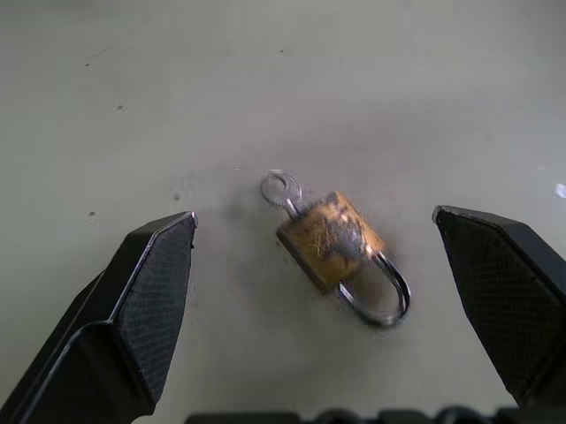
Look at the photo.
> From the camera's viewpoint, is pixel (178, 253) closer in than pixel (120, 273)? Write 1 for yes and 0 for no.
0
> depth from camera for pixel (289, 367)
94 mm
> Guess how far pixel (362, 352) is from the lens.
95 mm
